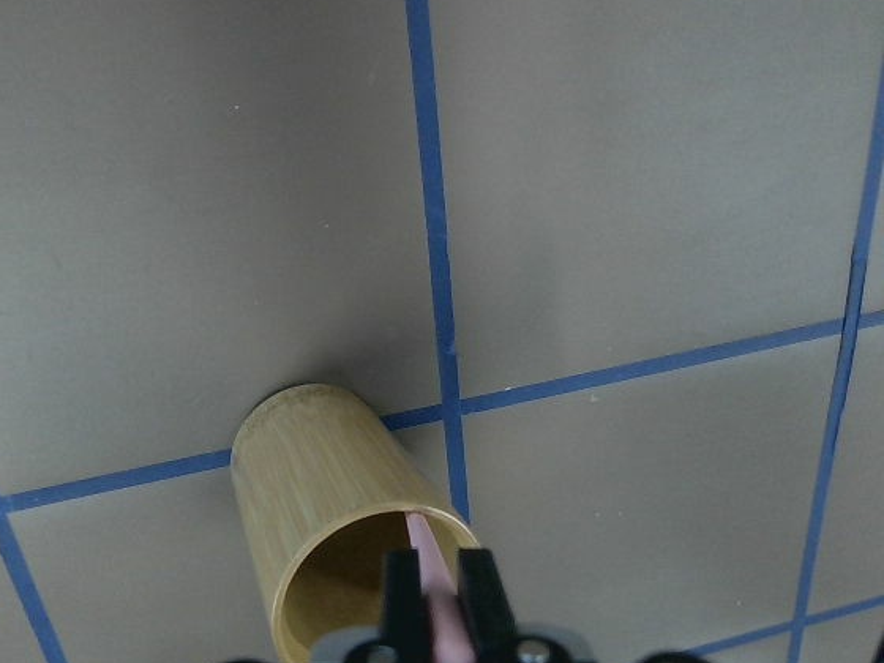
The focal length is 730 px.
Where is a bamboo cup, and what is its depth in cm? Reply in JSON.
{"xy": [327, 483], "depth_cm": 25.8}
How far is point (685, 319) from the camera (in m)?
0.399
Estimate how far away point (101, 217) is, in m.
0.320
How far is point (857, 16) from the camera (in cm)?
34.9
